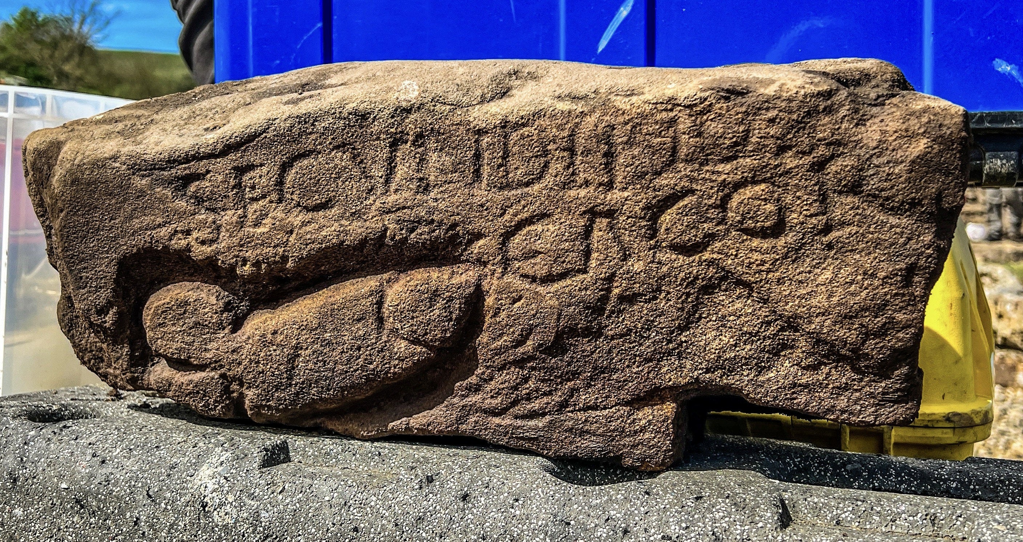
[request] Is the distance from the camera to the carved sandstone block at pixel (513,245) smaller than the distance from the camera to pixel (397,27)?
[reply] Yep.
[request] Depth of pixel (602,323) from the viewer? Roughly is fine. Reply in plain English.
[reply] Relative to the camera, pixel (602,323) sits at a depth of 42 cm.
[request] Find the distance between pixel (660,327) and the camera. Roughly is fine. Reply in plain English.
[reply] From the lens, pixel (660,327) is about 41 cm away.
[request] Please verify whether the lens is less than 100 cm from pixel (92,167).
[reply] Yep.
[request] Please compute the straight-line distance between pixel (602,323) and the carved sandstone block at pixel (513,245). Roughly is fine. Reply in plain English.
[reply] Between pixel (602,323) and the carved sandstone block at pixel (513,245), the distance is 5 cm.
